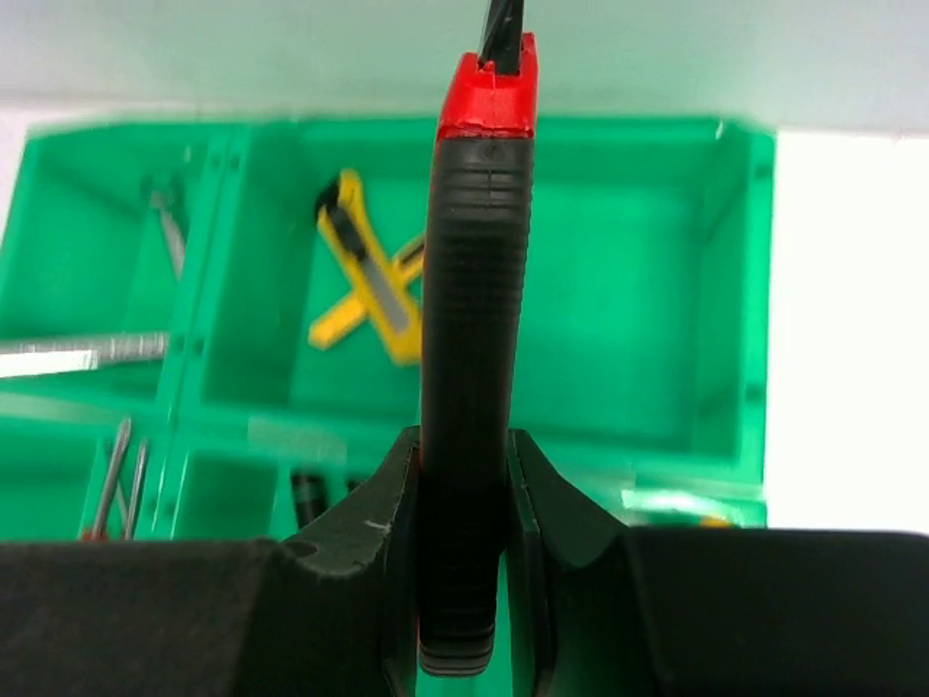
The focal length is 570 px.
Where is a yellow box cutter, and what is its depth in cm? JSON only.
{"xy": [379, 286], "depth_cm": 30.9}
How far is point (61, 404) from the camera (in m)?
0.265
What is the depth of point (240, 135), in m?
0.275
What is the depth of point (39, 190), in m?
0.299
